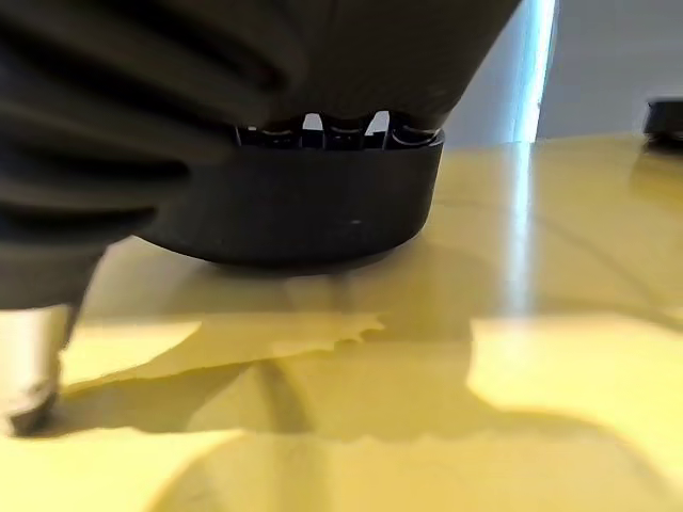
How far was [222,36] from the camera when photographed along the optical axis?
0.156 feet

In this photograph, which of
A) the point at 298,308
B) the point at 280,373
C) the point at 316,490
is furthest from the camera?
the point at 298,308

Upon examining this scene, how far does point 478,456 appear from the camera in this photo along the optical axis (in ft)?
0.220

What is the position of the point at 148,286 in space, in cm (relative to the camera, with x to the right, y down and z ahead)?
(-6.6, 0.5, 12.7)

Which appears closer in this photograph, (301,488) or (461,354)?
(301,488)

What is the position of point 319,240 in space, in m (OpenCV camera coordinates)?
(-0.002, -0.012, 0.125)

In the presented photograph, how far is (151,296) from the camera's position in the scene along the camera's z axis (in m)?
0.120

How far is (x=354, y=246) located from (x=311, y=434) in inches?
2.92

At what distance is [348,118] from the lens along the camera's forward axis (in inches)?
3.74

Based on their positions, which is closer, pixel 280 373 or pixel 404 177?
pixel 280 373

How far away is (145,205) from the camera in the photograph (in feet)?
0.204

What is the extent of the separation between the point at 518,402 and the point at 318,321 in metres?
0.056

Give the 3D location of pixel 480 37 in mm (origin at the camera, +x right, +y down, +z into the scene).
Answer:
(33, -49, 71)

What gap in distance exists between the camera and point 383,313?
109 millimetres

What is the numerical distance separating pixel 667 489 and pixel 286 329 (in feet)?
0.305

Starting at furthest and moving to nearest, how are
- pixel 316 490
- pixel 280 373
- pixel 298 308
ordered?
pixel 298 308 → pixel 280 373 → pixel 316 490

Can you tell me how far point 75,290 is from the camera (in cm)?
6.7

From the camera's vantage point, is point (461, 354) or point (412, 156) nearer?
point (461, 354)

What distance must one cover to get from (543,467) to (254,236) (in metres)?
0.102

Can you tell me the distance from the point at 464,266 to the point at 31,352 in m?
0.138

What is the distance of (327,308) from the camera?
11.1cm

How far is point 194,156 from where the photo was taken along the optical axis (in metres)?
0.061
